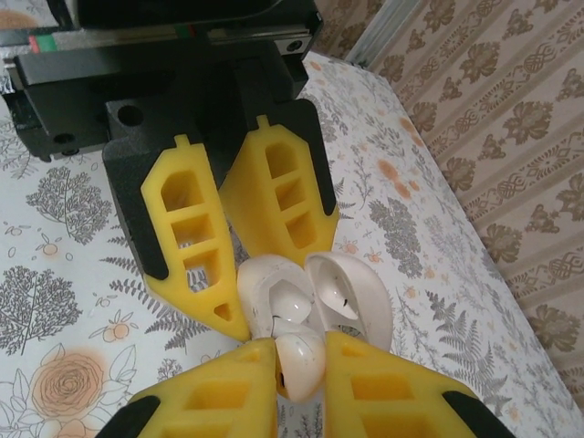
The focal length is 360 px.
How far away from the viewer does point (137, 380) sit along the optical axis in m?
0.247

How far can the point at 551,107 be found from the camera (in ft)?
1.717

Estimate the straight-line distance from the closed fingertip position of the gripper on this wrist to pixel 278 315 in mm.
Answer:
16

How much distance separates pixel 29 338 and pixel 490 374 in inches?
18.61

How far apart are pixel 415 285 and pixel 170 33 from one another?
423 mm

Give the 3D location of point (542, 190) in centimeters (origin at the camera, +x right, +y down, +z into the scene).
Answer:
(37.5, -4.3, 53.3)

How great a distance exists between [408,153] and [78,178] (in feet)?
1.701

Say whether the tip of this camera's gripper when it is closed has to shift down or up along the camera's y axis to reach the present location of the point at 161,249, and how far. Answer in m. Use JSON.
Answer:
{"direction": "up", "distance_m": 0.027}

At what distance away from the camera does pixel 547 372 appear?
492 millimetres

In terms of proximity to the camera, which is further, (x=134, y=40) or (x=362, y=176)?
(x=362, y=176)

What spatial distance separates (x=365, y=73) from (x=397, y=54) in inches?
3.46

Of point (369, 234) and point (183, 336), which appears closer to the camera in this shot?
point (183, 336)

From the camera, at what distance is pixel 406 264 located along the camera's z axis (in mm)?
466

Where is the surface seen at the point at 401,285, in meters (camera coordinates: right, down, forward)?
(0.132, 0.082, 0.438)

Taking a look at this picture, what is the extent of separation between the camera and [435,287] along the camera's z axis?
469mm

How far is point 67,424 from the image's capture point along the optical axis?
0.709ft

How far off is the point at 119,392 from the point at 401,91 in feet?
2.379

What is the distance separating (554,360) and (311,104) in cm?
60.5

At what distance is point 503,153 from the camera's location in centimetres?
58.0

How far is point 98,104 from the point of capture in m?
0.098

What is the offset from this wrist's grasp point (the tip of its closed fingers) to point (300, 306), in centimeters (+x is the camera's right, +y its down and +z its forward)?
(0.1, -0.9, 1.5)

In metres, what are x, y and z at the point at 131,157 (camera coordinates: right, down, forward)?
(-0.041, -0.016, 0.090)

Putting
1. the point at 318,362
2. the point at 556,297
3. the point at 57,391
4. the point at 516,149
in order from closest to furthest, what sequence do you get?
1. the point at 318,362
2. the point at 57,391
3. the point at 556,297
4. the point at 516,149

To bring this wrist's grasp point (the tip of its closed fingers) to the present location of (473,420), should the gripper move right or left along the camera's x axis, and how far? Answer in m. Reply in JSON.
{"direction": "right", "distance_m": 0.027}

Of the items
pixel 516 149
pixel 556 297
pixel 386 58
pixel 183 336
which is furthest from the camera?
pixel 386 58

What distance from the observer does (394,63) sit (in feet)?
2.498

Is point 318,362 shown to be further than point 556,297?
No
